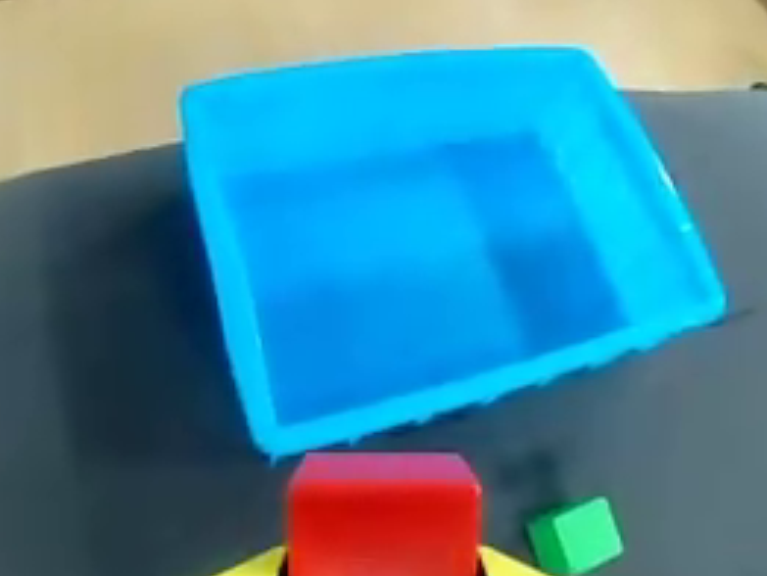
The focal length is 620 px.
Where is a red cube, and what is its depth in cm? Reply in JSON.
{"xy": [383, 527], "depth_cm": 9.5}
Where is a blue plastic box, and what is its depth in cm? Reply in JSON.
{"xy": [454, 227], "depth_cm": 33.2}
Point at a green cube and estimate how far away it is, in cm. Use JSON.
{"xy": [577, 536], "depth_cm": 25.5}
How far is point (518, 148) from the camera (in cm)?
36.1
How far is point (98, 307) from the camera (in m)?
0.286
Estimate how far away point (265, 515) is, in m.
0.264
